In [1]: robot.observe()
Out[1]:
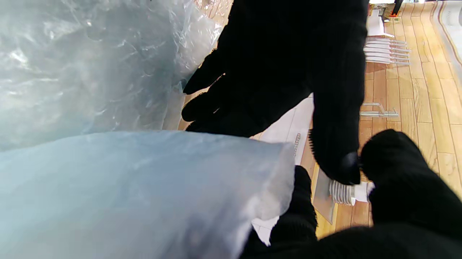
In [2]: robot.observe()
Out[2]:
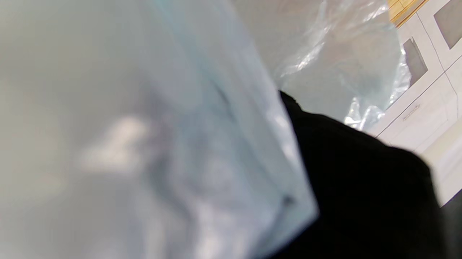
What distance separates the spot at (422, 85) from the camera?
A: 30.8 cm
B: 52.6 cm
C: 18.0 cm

B

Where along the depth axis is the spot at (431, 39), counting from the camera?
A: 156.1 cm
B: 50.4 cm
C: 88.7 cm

B

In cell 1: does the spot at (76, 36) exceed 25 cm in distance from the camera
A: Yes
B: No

B

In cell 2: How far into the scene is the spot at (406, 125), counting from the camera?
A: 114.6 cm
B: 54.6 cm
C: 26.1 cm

B

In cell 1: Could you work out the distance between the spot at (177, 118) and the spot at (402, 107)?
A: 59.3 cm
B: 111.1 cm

A

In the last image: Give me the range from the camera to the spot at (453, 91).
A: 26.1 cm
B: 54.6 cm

B

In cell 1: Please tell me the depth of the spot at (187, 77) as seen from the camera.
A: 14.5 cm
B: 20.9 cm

B

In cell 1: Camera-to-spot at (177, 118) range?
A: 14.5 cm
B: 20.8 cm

B

